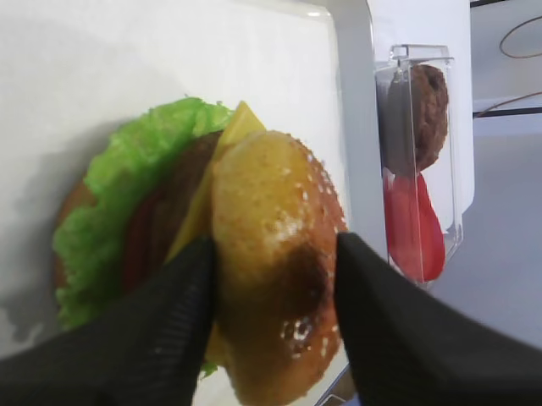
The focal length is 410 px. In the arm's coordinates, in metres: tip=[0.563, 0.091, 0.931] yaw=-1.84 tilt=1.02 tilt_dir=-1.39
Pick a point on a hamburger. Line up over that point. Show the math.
Hamburger: at (255, 255)
Where the gripper would land: (275, 278)
Offset right in the image ≈ -0.018 m
Offset up in the image ≈ 0.010 m
Image right, in the arm's axes = (cos(yaw), sin(yaw)) = (cos(-1.84), sin(-1.84)) = (-0.266, -0.964)
Image up, in the arm's axes = (-sin(yaw), cos(yaw)) = (0.964, -0.266)
Move = offset right × image right + offset up × image up = -0.018 × (-0.266, -0.964) + 0.010 × (0.964, -0.266) = (0.014, 0.015) m
New position = tip + move = (0.563, 0.091) + (0.014, 0.015) = (0.577, 0.106) m
Length of the move = √(0.014² + 0.015²) = 0.021 m
Lined up before the move (within 0.02 m)? 0.021 ≥ 0.02, so no
